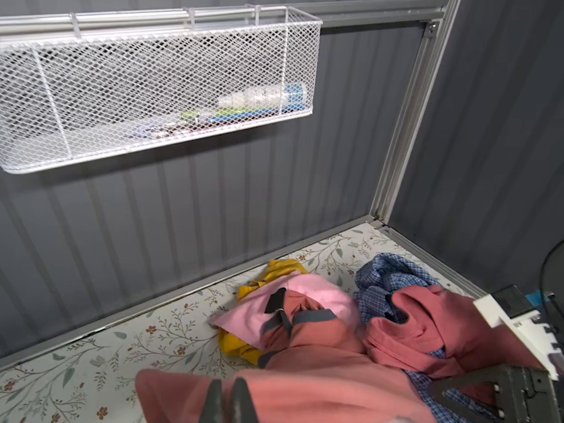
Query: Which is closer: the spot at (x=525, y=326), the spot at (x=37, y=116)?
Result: The spot at (x=37, y=116) is closer.
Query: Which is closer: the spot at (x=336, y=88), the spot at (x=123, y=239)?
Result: The spot at (x=123, y=239) is closer.
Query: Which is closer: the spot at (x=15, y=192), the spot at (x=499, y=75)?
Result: The spot at (x=15, y=192) is closer.
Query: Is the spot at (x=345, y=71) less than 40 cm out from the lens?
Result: No
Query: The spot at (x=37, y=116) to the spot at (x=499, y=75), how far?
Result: Straight line: 74.3 cm.
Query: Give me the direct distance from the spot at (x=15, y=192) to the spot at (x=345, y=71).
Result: The distance is about 59.6 cm.
